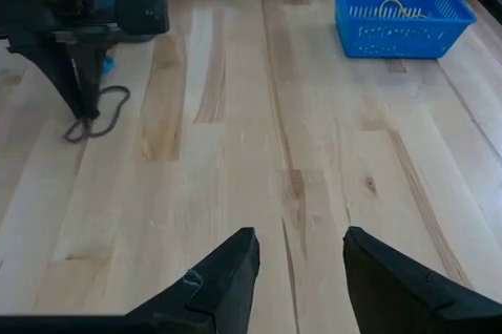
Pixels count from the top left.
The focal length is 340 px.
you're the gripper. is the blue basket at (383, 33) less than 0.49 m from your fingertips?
Yes
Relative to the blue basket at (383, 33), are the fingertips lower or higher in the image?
Lower
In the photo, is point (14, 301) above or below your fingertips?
Below
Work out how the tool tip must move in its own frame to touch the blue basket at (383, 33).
Right: 0.116 m; up: 0.083 m; forward: 0.335 m
